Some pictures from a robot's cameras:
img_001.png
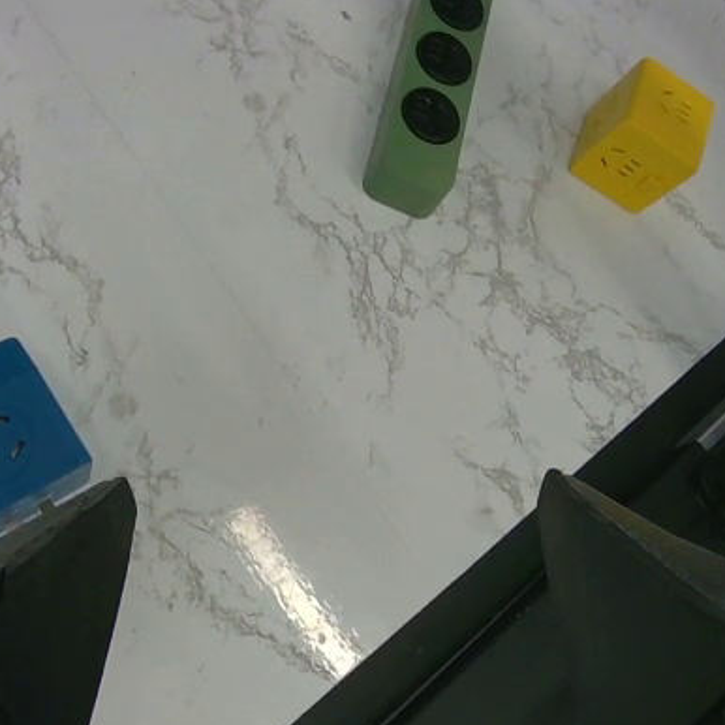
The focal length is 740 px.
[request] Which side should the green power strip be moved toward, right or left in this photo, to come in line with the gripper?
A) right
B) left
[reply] B) left
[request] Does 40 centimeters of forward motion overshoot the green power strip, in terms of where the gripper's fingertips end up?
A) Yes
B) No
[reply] A) Yes
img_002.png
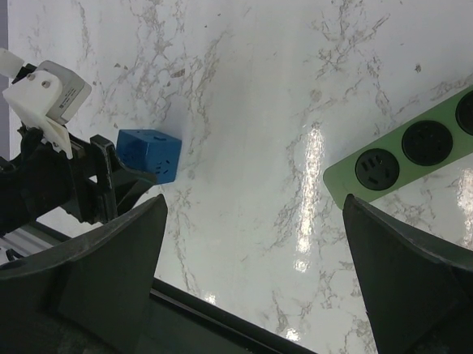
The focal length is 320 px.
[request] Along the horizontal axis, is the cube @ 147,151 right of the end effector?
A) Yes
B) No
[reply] B) No
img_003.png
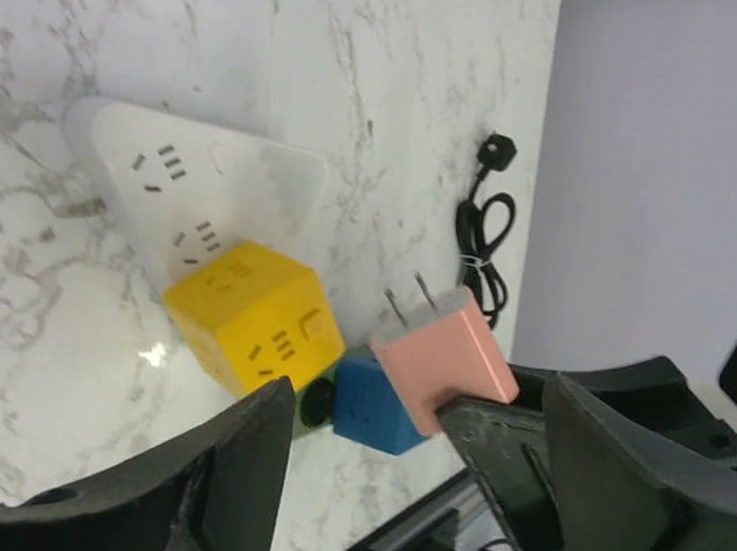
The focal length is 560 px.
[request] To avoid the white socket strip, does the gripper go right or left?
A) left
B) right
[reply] B) right
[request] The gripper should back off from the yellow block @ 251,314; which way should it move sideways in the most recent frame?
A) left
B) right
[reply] B) right
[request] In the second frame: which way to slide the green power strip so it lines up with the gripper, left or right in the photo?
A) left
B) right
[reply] A) left
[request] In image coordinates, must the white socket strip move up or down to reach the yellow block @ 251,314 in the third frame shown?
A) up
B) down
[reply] B) down
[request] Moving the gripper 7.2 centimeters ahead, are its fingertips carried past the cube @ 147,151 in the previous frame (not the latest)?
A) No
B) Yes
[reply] A) No
